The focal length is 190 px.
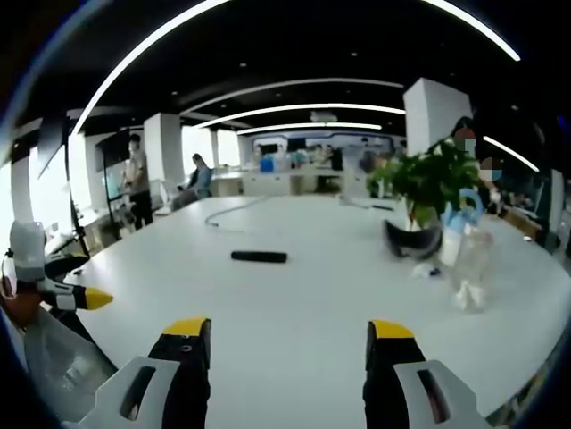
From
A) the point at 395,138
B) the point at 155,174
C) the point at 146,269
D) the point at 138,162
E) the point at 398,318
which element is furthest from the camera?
the point at 395,138

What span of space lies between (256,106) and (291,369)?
5.194 m

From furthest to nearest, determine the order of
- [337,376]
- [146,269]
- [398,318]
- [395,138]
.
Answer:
[395,138] → [146,269] → [398,318] → [337,376]

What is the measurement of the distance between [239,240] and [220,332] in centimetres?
35.6

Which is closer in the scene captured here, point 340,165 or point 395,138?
point 340,165

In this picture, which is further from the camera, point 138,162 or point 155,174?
point 155,174

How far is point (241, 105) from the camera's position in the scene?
3.907 meters

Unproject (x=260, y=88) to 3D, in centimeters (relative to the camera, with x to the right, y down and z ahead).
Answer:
(-55.1, -289.2, 301.1)

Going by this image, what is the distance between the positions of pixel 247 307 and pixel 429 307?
34.3 centimetres

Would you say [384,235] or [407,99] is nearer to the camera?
[384,235]

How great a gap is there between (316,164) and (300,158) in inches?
14.76

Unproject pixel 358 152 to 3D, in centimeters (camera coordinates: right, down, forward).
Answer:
(130.9, -145.8, 314.2)

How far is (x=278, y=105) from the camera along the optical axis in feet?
13.481

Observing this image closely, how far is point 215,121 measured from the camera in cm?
440.9

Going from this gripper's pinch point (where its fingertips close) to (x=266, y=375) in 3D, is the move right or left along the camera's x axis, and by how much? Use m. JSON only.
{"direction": "left", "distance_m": 0.039}

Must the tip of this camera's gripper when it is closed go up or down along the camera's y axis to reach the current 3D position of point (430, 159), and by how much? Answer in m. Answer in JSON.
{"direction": "up", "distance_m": 0.246}

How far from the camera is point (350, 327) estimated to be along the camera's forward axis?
0.260 m

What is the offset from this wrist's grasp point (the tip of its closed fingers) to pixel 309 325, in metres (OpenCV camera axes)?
(0.022, 0.096, 0.145)

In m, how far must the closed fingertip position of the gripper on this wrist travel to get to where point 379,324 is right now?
0.056

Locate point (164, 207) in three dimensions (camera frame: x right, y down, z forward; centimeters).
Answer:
(-214.5, -39.5, 276.4)

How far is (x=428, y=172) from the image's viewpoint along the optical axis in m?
0.373

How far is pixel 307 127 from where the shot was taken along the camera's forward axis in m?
4.802

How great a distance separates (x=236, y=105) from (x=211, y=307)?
492.4 centimetres

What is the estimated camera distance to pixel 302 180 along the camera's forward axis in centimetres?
361.6

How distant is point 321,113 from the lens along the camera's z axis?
4372 millimetres

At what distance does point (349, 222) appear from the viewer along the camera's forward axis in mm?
695

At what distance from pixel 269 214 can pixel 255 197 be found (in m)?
0.419
